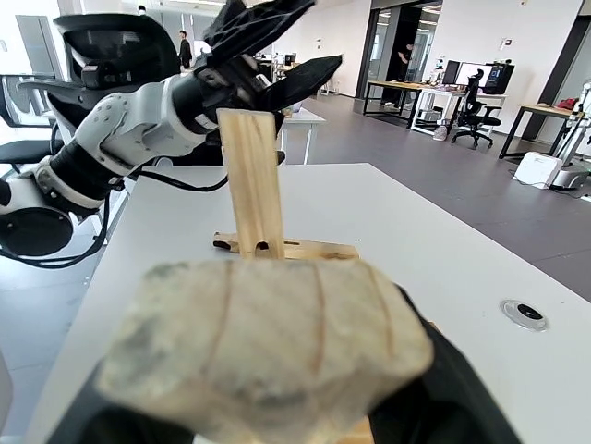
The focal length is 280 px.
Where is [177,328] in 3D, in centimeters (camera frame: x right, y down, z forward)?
(-2.5, 1.8, 6.3)

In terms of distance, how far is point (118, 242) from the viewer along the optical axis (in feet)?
1.465

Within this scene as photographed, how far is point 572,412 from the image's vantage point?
0.236m

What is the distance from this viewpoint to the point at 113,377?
0.057 m

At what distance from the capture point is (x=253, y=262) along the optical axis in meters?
0.076

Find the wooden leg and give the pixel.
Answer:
(252, 185)

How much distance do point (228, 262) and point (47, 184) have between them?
0.300 metres

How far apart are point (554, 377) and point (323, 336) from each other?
33.7 cm

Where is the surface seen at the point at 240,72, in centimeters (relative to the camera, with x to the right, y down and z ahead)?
(-4.0, -14.0, 22.6)

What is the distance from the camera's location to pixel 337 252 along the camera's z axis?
16.14 inches

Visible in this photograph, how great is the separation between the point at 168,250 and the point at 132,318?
15.53 inches

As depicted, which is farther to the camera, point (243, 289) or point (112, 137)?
point (112, 137)

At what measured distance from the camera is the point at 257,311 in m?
0.065

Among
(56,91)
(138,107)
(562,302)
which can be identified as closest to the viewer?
(138,107)

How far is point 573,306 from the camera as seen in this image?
345 millimetres

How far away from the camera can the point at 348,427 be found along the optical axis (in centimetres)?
6.8

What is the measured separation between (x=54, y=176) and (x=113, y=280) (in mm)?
147

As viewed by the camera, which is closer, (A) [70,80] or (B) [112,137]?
(B) [112,137]
